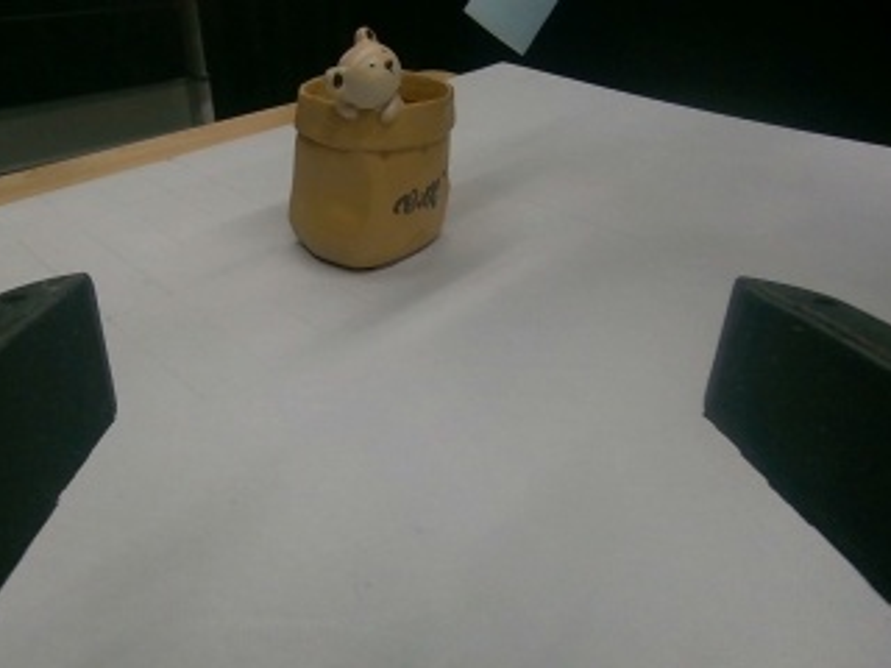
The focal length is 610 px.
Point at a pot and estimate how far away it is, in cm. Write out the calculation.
Location: (371, 171)
Edges: (292, 164), (445, 174)
Size in the image = sqrt((445 - 292)**2 + (174 - 164)**2) = 153 px
Physical size ~ 7.4 cm
Depth = focal length * physical size / size in the image = 610 * 7.4 / 153 = 29.5 cm
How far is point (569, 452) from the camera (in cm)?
20.7
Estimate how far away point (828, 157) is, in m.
0.45
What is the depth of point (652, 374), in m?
0.24
